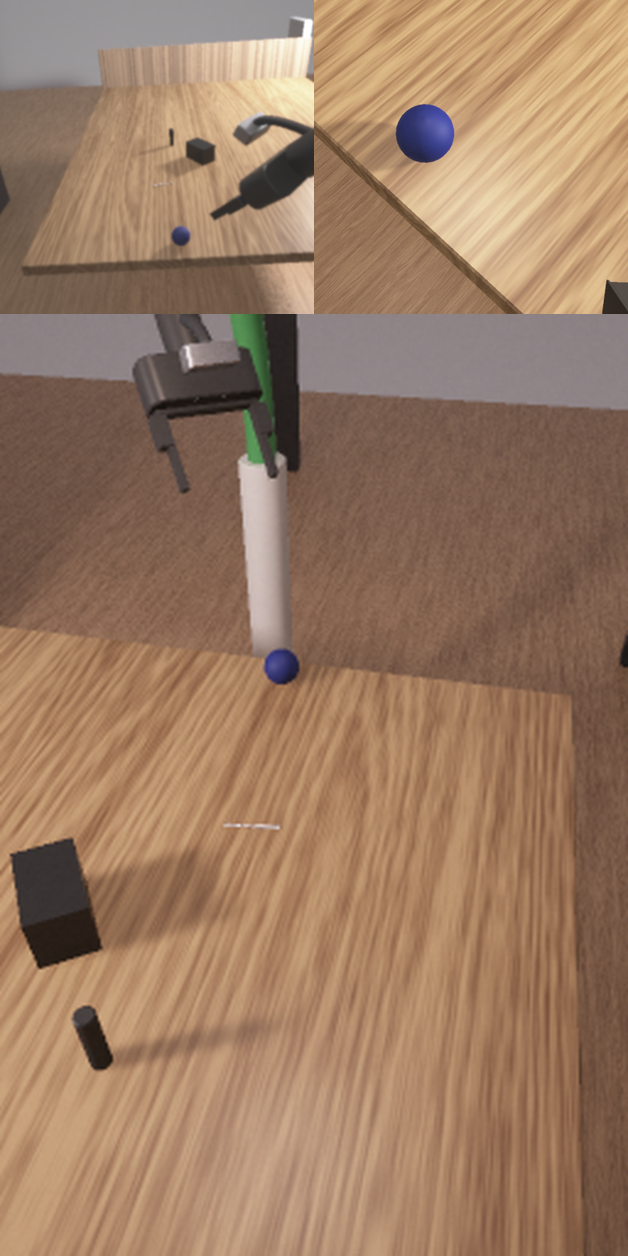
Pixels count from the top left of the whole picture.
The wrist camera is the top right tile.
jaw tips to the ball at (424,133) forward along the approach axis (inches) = 7.9
